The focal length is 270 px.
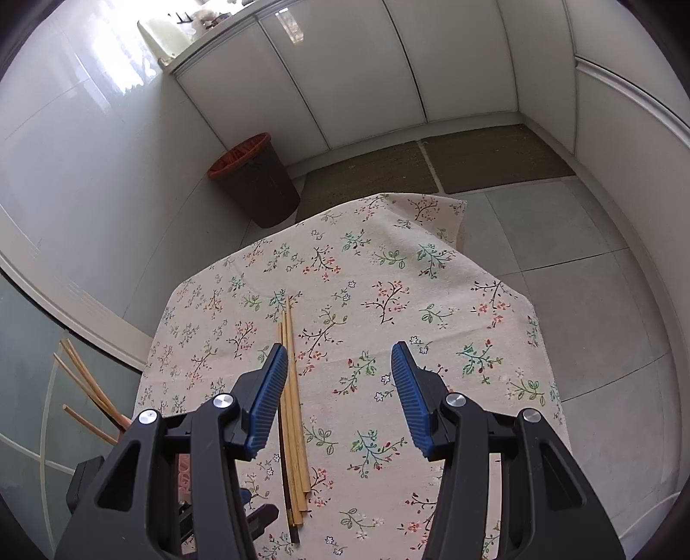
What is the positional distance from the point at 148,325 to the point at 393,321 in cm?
63.8

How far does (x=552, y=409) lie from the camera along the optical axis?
0.163 meters

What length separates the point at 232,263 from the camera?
44.0 centimetres

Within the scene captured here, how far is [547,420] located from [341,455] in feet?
0.634

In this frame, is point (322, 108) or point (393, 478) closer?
point (393, 478)

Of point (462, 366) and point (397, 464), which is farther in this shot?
point (462, 366)

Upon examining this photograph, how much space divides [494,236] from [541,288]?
7.21 inches

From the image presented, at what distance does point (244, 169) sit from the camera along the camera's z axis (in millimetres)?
751

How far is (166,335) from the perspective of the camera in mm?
435

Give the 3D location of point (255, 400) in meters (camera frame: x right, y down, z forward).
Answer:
(-0.028, 0.038, 0.080)

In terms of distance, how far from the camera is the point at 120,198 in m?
0.510

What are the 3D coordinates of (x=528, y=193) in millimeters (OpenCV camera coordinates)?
(546, -267, 592)

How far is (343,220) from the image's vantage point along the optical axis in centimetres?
37.7

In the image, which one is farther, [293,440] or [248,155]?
[248,155]

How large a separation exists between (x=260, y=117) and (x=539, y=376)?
1.109 m

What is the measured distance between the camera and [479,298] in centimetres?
24.7

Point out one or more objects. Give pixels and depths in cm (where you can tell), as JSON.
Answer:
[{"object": "chopsticks", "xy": [293, 431], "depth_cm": 24.1}, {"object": "holder", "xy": [185, 477]}]

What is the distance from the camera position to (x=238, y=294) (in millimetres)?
394
